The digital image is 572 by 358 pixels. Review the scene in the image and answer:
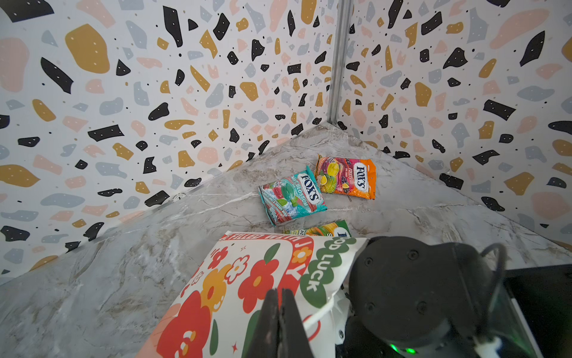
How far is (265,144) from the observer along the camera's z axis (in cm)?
68.9

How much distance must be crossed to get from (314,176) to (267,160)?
0.569ft

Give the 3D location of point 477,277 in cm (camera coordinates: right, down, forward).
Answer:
(9.2, 3.8, 9.3)

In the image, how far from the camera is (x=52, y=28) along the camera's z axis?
0.31 meters

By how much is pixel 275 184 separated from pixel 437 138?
0.47 meters

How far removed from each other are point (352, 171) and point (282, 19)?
409 millimetres

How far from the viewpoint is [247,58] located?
1.665 feet

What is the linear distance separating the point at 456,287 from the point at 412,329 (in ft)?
0.09

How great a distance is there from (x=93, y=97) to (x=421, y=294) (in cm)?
54.8

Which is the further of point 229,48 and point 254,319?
point 229,48

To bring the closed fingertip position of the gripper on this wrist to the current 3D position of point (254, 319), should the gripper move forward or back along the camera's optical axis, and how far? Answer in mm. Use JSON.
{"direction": "forward", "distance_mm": 36}

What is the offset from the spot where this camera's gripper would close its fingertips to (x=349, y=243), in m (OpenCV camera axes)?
(0.051, -0.013, 0.054)

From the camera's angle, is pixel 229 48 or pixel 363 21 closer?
pixel 229 48

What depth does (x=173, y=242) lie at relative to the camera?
0.46m

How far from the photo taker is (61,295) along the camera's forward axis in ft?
1.31

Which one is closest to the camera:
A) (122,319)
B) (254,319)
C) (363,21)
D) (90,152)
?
(254,319)

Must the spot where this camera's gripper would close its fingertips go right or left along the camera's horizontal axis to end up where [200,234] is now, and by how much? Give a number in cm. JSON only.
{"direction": "left", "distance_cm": 19.1}

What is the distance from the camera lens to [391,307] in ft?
0.36

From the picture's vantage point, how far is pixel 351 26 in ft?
1.99

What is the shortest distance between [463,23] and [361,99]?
28.5cm

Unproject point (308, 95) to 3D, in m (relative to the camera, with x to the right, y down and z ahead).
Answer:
(0.090, -0.303, 0.692)

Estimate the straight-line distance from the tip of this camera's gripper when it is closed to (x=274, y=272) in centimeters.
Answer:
6.7

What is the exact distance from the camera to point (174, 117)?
1.567ft

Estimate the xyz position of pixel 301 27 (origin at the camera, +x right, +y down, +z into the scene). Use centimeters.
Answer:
(5.4, -41.6, 54.9)

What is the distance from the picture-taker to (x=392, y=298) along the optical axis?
112 millimetres

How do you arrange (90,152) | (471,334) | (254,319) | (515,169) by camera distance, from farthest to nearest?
(515,169)
(90,152)
(254,319)
(471,334)

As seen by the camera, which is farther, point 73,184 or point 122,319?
point 73,184
